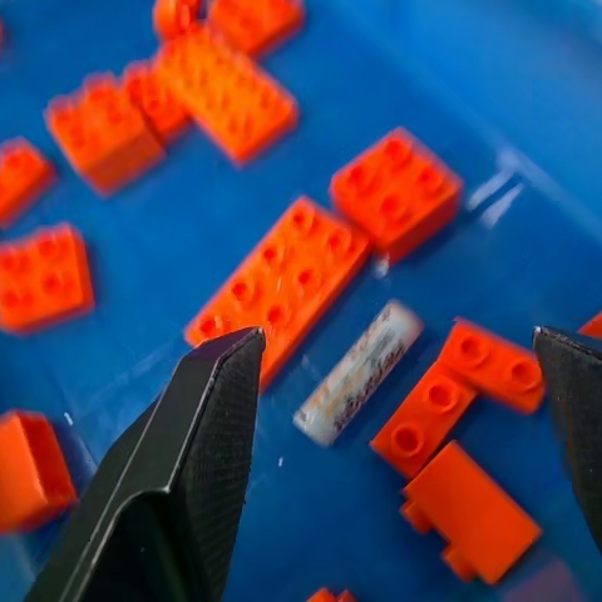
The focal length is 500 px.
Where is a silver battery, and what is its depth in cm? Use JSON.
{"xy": [360, 373], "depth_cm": 15.0}
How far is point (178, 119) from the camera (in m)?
0.20
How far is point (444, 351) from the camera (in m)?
0.15
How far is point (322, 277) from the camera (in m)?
0.16
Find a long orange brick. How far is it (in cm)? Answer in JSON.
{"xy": [280, 287], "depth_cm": 16.3}
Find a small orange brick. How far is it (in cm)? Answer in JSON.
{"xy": [454, 385], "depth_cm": 14.3}
